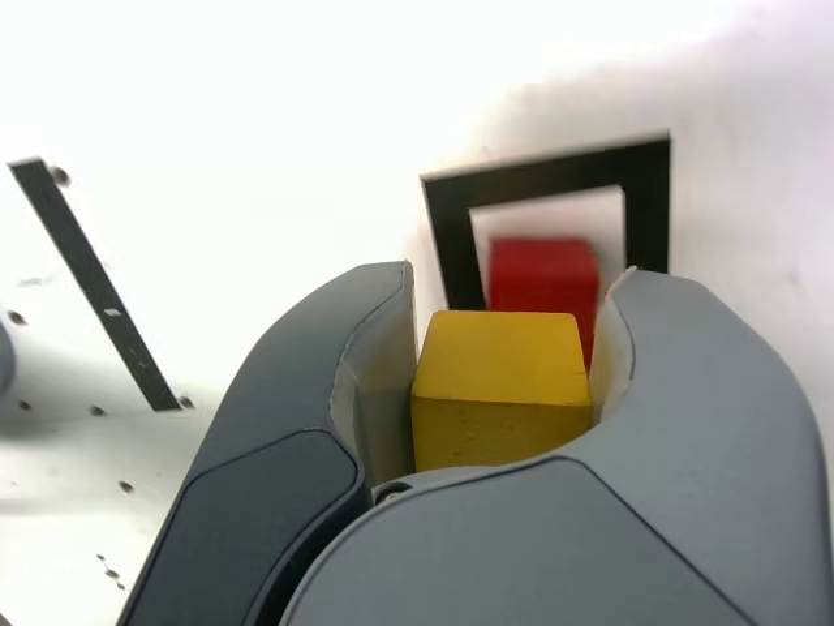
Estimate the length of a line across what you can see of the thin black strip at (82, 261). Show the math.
Actual span: about 14.8 cm
Edge pixels: (24, 162), (169, 409)
Span in pixels = sqrt((169 - 24)^2 + (409 - 162)^2) = 286 px
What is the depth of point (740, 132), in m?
0.186
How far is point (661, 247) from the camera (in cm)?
21.1
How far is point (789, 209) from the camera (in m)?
0.196
